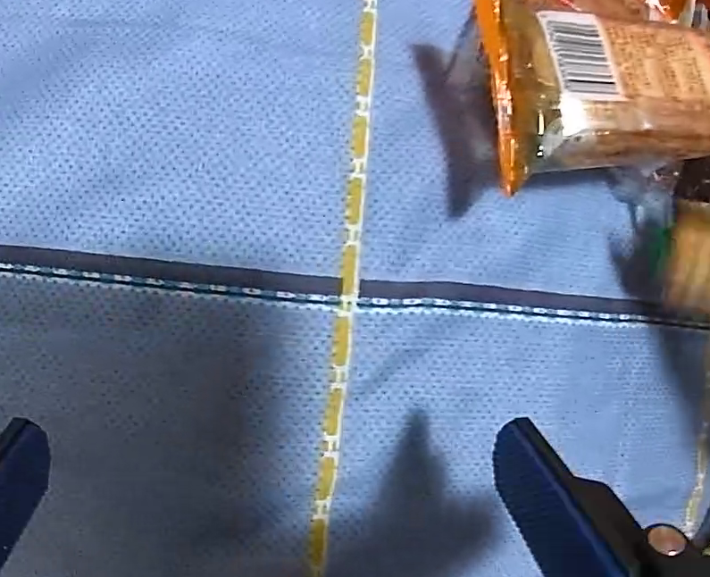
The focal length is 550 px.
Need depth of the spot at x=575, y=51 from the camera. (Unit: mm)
130 mm
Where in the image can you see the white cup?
I don't see the white cup anywhere in the frame.
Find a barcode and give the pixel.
x=580, y=53
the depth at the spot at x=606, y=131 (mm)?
136 mm
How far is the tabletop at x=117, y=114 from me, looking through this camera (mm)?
149 mm
